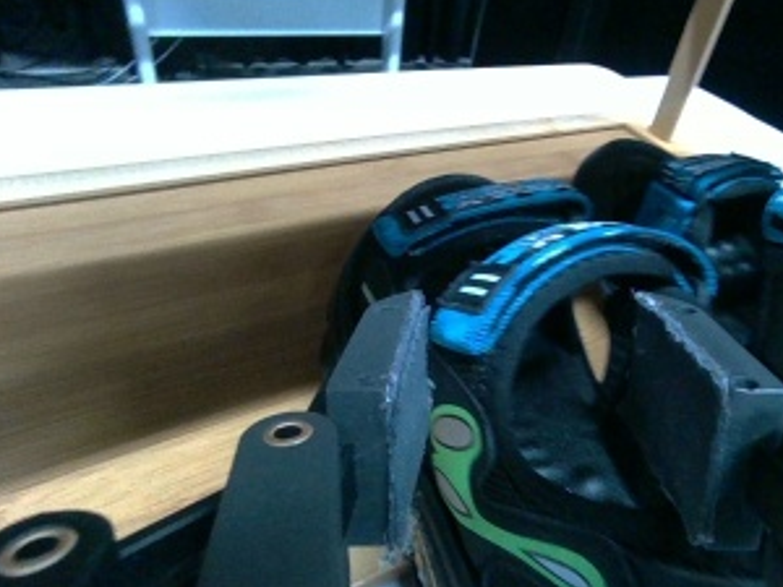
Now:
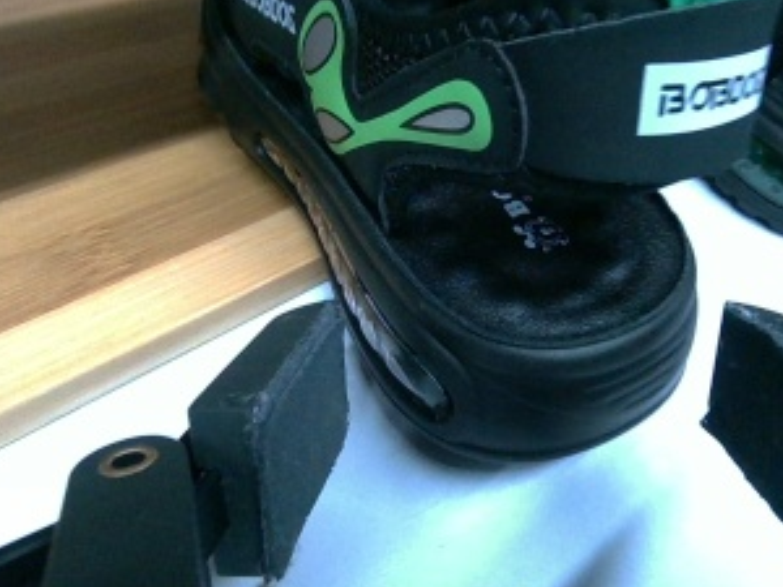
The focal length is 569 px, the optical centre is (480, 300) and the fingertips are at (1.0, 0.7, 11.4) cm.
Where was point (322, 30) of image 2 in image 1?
[457, 427]
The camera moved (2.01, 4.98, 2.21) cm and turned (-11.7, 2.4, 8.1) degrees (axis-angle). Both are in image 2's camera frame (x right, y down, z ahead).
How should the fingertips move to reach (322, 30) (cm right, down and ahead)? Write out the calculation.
In image 1: (457, 427)
Lens distortion: small
With the camera's turn undone = (457, 427) rotated by (11.7, -2.4, -8.1) degrees = (444, 313)
Disparity in y = 313 - 30 = 283 px
Pixels from centre = 313 - 300 = 13 px
Depth = (focal length · move down - pixels from centre · move ahead) / disparity = (569 · 4.98 - 13 · 2.21) / 283 = (2833.62 - 28.73) / 283 = 2804.89 / 283 = 9.9 cm
Right of the camera = (x - centre x) · depth / focal length = (322 - 480) · 9.9 / 569 = -2.7 cm
Down from the camera = (y - centre y) · depth / focal length = (30 - 300) · 9.9 / 569 = -4.7 cm
Offset = (right, down, depth) - fingertips = (-2.7, -4.7, 9.9) - (1.0, 0.7, 11.4) = (-3.7, -5.4, -1.5) cm
Is that point where the fingertips would close? no
